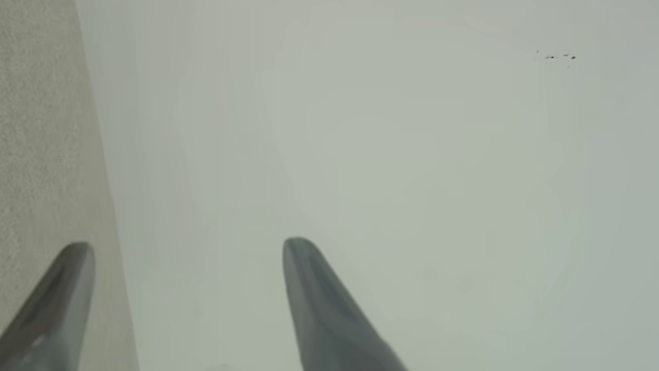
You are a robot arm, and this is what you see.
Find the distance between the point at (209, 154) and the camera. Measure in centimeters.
57.1 centimeters.
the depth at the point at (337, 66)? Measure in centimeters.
Roughly 54.9 centimeters from the viewpoint.
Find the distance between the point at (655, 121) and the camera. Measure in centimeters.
Somewhere near 62.1 centimeters.
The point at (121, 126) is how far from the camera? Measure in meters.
Roughly 0.537 meters from the viewpoint.
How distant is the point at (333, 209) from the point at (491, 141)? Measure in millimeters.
The distance is about 192 millimeters.
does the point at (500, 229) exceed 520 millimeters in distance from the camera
Yes
